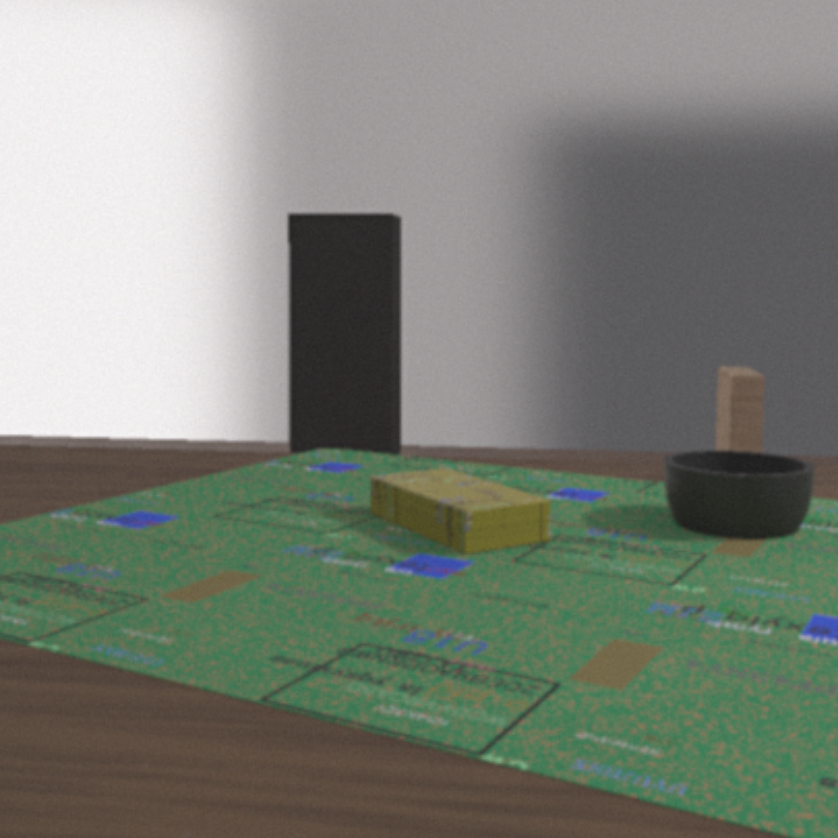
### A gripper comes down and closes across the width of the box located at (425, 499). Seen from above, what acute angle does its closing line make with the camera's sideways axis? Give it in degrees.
30

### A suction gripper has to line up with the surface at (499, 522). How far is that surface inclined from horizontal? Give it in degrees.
90

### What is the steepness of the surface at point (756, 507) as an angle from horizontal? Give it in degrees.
81

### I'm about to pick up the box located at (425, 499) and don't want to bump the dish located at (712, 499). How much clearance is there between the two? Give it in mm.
69

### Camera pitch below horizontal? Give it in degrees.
8

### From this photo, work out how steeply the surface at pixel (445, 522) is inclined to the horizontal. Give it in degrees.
90

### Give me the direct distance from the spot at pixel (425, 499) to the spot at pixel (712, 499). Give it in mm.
139

